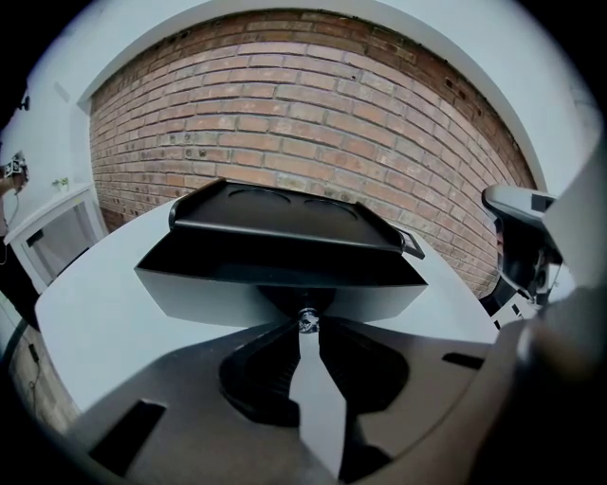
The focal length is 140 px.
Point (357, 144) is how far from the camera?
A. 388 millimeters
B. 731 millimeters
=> A.
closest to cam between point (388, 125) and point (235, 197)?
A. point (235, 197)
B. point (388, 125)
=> A.
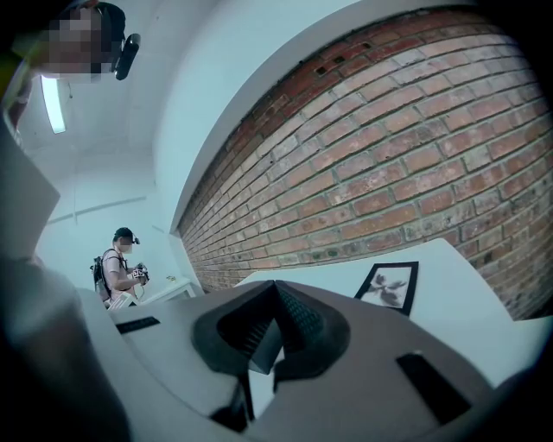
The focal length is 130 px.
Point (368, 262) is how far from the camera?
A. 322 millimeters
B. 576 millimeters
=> A.
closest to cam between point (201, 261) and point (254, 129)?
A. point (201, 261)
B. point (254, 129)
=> B.
